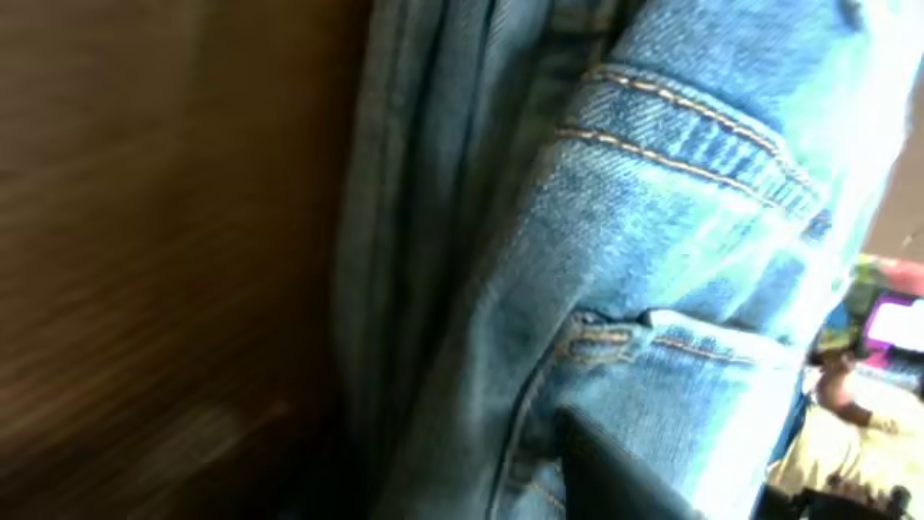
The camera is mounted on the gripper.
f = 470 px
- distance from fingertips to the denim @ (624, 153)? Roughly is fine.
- 6 cm.
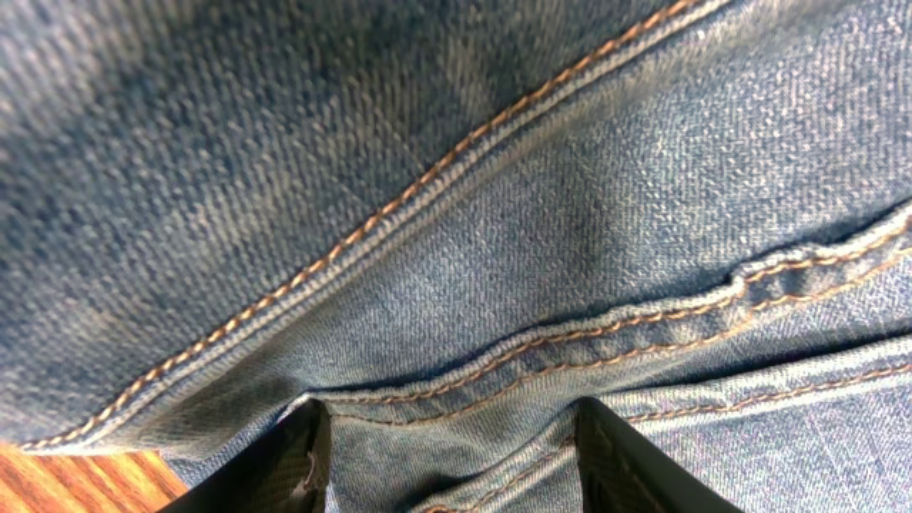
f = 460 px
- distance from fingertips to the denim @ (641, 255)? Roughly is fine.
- 5 cm.
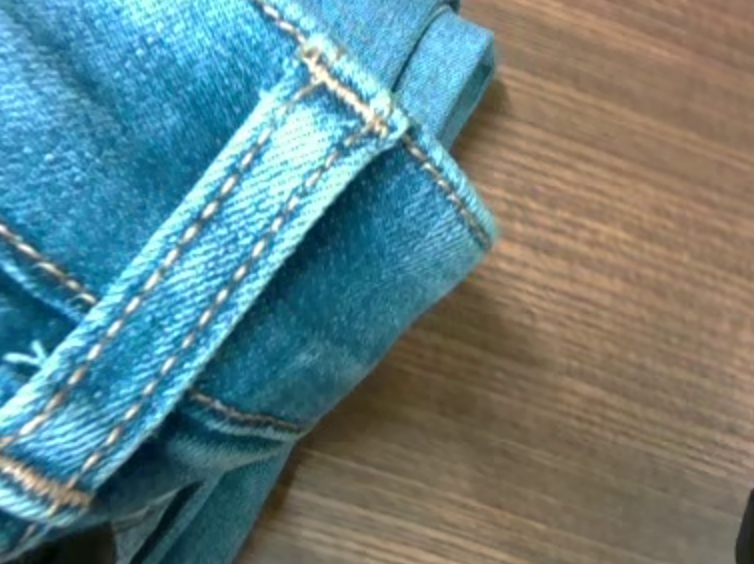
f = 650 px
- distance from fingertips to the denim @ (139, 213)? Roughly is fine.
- 6 cm.
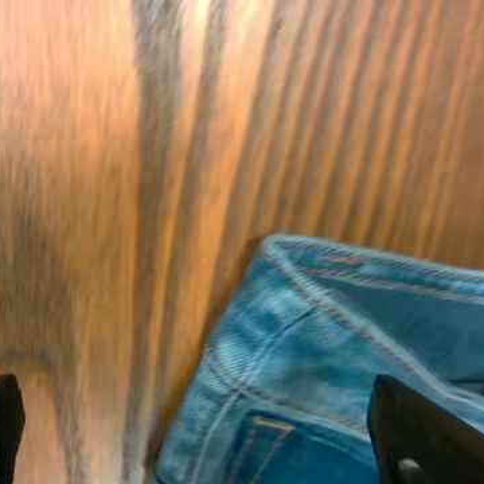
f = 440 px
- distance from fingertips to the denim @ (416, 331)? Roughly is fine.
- 9 cm.
